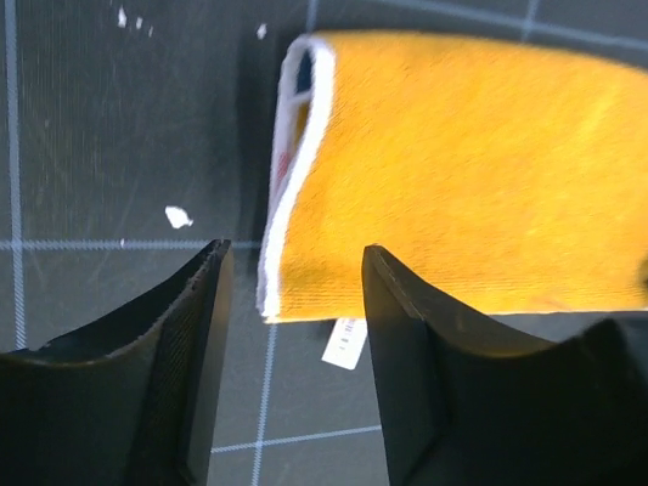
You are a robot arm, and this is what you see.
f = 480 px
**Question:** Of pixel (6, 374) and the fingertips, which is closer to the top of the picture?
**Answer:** The fingertips.

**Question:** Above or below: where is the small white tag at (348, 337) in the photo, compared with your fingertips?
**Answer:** Below.

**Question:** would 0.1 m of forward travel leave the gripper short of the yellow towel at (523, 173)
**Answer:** Nope.

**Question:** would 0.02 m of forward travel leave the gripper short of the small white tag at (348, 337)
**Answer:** Nope.

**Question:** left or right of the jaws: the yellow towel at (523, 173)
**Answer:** Right.

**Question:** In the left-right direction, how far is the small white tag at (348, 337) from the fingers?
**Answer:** 0.022 m to the right.

